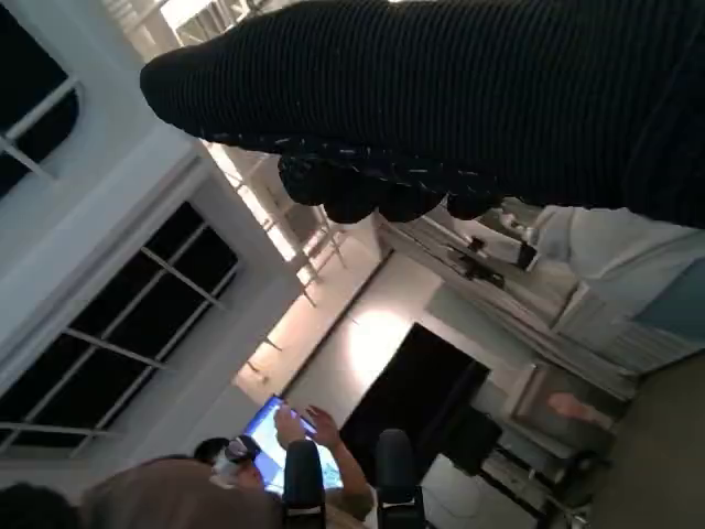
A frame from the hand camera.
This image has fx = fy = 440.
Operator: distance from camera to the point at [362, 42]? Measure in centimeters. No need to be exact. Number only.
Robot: 7
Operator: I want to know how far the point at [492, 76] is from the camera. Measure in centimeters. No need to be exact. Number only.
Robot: 6
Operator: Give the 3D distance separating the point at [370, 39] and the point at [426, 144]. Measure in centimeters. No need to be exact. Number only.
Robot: 2
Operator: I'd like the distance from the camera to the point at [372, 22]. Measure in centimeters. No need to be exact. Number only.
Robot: 7
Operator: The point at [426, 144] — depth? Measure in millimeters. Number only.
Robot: 67
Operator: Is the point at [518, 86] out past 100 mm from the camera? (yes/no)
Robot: No
